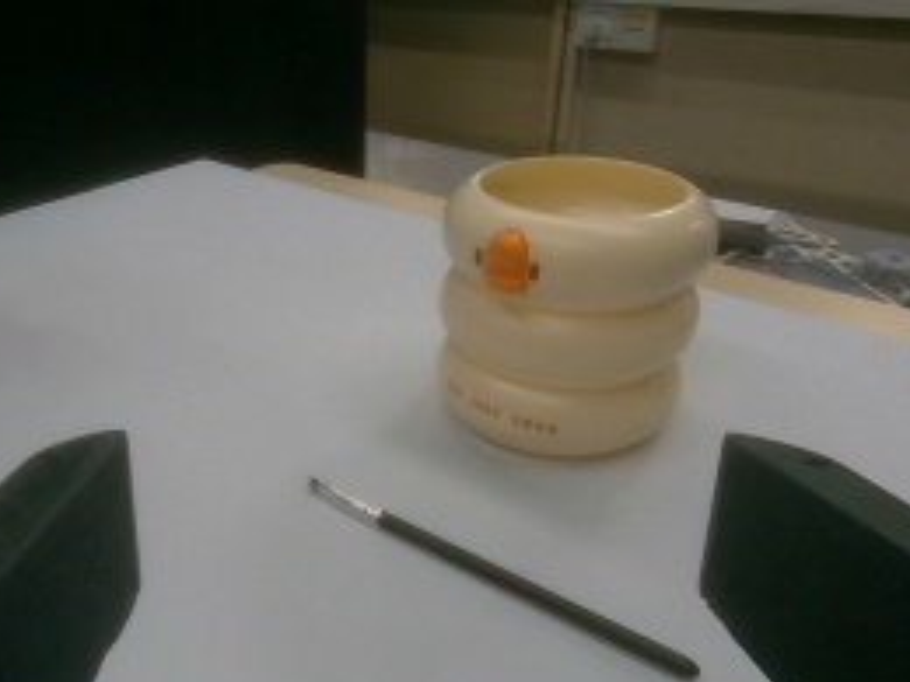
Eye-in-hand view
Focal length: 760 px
### Find the true width of the cup. (in centimetres) Leave out the unit.
9.6

